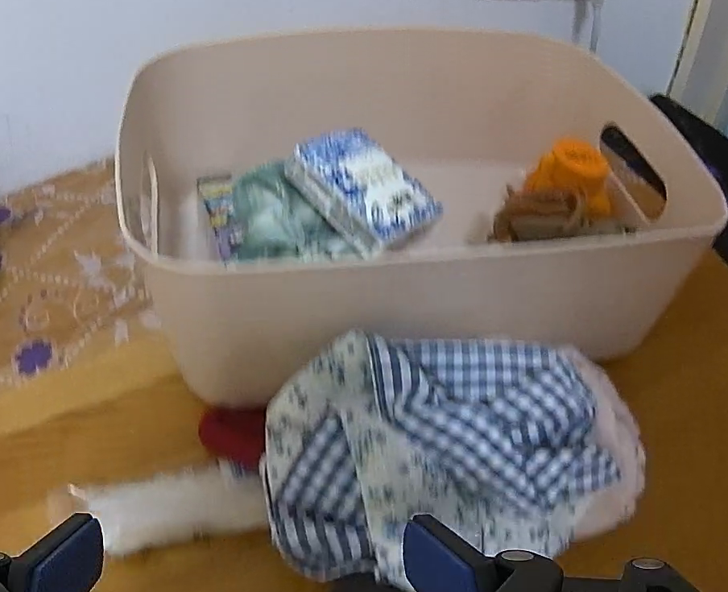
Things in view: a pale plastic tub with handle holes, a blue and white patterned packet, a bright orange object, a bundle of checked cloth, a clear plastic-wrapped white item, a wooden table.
What is the distance between pixel (x=242, y=446) and the beige plastic tub at (x=418, y=305), measured point to point, in millimeters? No need to be exact.
=> 101
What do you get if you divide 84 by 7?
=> It's 12
For pixel (x=242, y=446) and the beige plastic tub at (x=418, y=305), which is farther from the camera?
=> pixel (x=242, y=446)
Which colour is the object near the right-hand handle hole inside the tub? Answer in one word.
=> Orange
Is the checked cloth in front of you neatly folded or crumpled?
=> Crumpled in a heap
whats closer to the camera pixel (x=583, y=345) or pixel (x=250, y=293)
=> pixel (x=250, y=293)
Of pixel (x=693, y=133) and pixel (x=351, y=591), which is a longer way from the camera?
=> pixel (x=693, y=133)
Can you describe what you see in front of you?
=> A pale beige plastic tub sits on a wooden surface, holding a few small things, including a blue and white packet and some green material. In front of it are a bundle of blue and white checked and floral cloth, a white item that looks wrapped in plastic, and something red partly hidden behind the cloth. Parts of a gripper show along the bottom edge.
